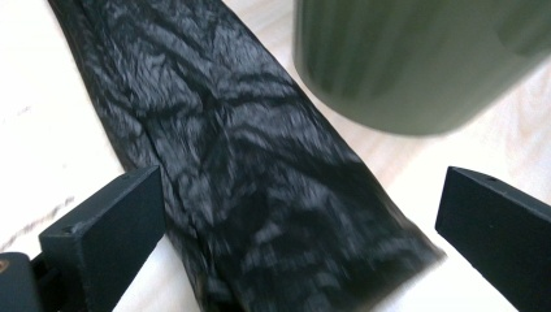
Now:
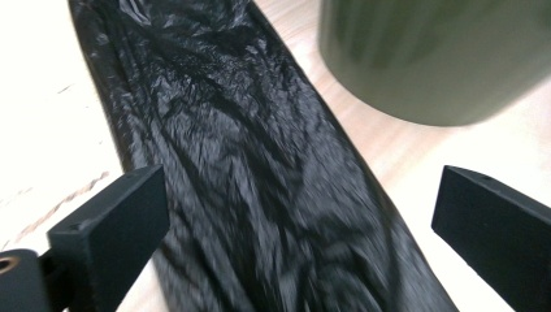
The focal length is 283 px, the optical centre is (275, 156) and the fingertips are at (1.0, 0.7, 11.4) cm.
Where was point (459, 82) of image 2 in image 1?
[432, 93]
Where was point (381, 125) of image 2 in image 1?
[358, 138]
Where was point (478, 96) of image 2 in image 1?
[451, 107]
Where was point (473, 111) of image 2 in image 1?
[446, 119]
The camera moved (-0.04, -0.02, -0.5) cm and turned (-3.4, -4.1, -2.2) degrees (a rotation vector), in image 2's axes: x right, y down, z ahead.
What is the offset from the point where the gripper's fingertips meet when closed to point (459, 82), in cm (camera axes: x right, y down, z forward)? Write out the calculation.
Same point in image 1: (432, 93)
Lens distortion: small
Corrected for the turn = (432, 93) rotated by (3.4, 4.1, 2.2) degrees = (465, 79)
Disparity in x = 465 - 459 = 6 px, too small to triangulate
Estimated depth: about 15.2 cm
Right of the camera = (x - centre x) * depth / focal length = (459 - 275) * 15.2 / 283 = 9.9 cm
Down from the camera = (y - centre y) * depth / focal length = (82 - 156) * 15.2 / 283 = -4.0 cm
From the fingertips = (right, down, depth) - fingertips = (9.9, -4.0, 15.2) - (1.0, 0.7, 11.4) = (8.9, -4.7, 3.8) cm
Is that point where the fingertips would close? no
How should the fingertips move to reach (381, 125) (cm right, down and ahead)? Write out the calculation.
Same point in image 1: (358, 138)
Lens distortion: small
Corrected for the turn = (358, 138) rotated by (3.4, 4.1, 2.2) degrees = (382, 124)
Disparity in x = 382 - 381 = 1 px, too small to triangulate
Estimated depth: about 19.2 cm
Right of the camera = (x - centre x) * depth / focal length = (381 - 275) * 19.2 / 283 = 7.2 cm
Down from the camera = (y - centre y) * depth / focal length = (125 - 156) * 19.2 / 283 = -2.1 cm
From the fingertips = (right, down, depth) - fingertips = (7.2, -2.1, 19.2) - (1.0, 0.7, 11.4) = (6.2, -2.8, 7.8) cm
Is that point where the fingertips would close? no
